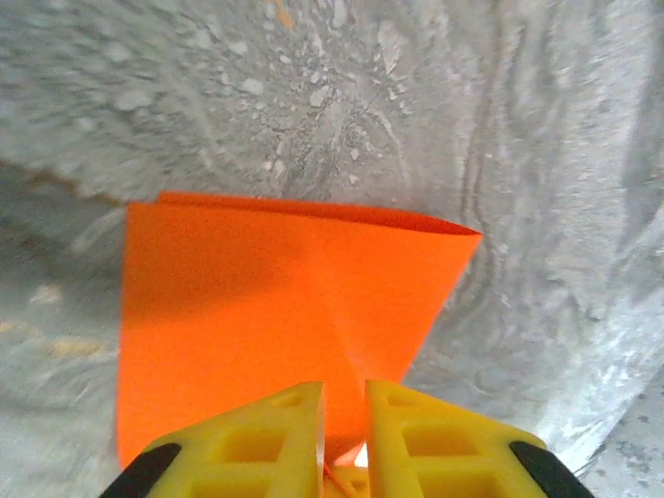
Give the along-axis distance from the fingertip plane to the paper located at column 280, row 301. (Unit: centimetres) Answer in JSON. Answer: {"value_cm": 2.7}
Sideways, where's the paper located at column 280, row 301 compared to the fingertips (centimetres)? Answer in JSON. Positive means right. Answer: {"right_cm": -1.7}
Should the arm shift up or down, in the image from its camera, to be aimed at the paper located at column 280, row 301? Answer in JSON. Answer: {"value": "up"}
